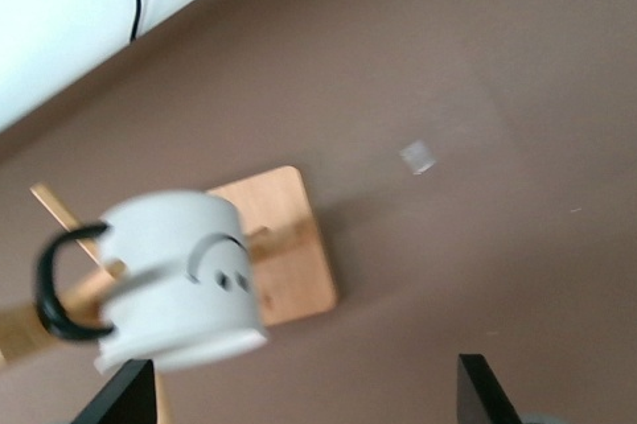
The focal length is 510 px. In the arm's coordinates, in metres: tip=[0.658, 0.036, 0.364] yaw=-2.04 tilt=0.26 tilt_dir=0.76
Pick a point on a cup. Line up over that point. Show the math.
Cup: pixel (172, 282)
Where the gripper would land: (422, 233)
Gap right in the picture ≈ -0.098 m
Gap up in the picture ≈ 0.009 m (measured in the arm's xy plane; from this camera angle, the point appears below the landing spot)
Picture right, in the arm's axes = (cos(yaw), sin(yaw)) = (cos(-2.04), sin(-2.04)) = (-0.452, -0.892)
Picture up, in the arm's axes = (-sin(yaw), cos(yaw)) = (0.892, -0.452)
Move = gap right × picture right + gap up × picture up = -0.098 × (-0.452, -0.892) + 0.009 × (0.892, -0.452) = (0.052, 0.083) m
Target = tip + move = (0.658, 0.036) + (0.052, 0.083) = (0.710, 0.119) m
Length of the move = √(0.052² + 0.083²) = 0.098 m
Lined up already (within 0.02 m)? 0.098 ≥ 0.02, so no
